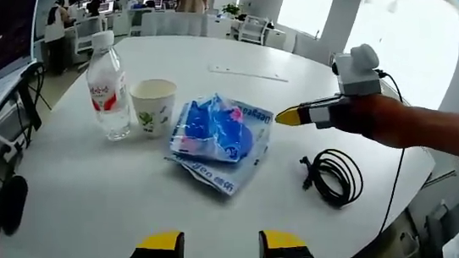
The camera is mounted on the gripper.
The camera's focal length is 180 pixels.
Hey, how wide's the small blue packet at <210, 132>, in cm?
About 12.8 cm
